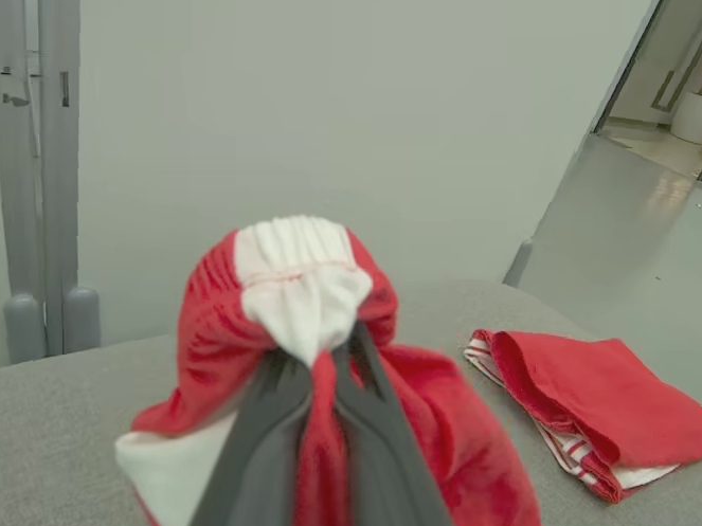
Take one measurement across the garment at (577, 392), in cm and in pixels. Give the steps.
True size ~ 16.9 cm
Opposite edges: (501, 332), (673, 470)
Size in the image = sqrt((673 - 501)**2 + (470 - 332)**2) = 221 px
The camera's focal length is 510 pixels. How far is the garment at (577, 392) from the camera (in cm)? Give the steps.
Distance = focal length * true size / size in the image = 510 * 16.9 / 221 = 39.0 cm
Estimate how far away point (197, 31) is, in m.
0.555
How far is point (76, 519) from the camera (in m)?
0.269
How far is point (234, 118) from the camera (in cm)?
63.5
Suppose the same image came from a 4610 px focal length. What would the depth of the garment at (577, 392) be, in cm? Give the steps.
Distance = focal length * true size / size in the image = 4610 * 16.9 / 221 = 352.5 cm
